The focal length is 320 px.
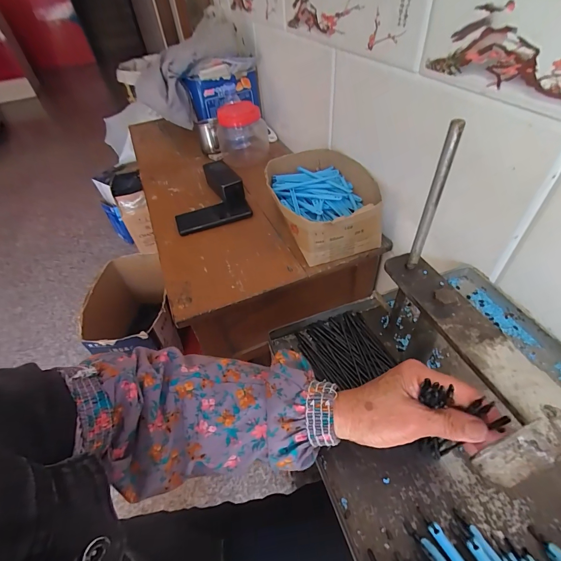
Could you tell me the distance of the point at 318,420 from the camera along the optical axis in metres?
0.271

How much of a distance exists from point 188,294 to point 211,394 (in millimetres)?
304

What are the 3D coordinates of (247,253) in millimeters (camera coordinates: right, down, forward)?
(-63, -52, 610)

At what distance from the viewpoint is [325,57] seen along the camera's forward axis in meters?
0.660

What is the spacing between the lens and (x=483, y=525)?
274 millimetres

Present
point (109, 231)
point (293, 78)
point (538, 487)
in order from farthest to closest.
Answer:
1. point (109, 231)
2. point (293, 78)
3. point (538, 487)

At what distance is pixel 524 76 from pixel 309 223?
30.1cm

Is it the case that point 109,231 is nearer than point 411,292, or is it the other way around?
point 411,292

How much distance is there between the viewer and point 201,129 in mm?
835

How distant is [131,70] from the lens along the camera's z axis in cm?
171.5

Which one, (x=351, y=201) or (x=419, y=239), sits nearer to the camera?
(x=419, y=239)

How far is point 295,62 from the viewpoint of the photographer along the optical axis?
0.769 meters

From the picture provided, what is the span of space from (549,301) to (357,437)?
11.41 inches

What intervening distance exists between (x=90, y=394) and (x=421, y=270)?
31.7 cm

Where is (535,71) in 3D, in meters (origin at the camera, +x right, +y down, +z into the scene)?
(0.244, -0.200, 0.305)

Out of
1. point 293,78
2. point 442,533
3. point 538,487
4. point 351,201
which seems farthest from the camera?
point 293,78

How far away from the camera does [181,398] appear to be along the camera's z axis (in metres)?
0.286

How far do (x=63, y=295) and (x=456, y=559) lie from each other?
1.583 m

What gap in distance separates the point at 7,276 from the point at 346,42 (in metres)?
1.740

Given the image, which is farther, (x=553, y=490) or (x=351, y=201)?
(x=351, y=201)

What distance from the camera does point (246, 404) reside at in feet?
0.927

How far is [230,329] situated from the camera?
59.7 centimetres

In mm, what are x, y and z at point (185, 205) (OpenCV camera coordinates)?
(-222, -175, 745)
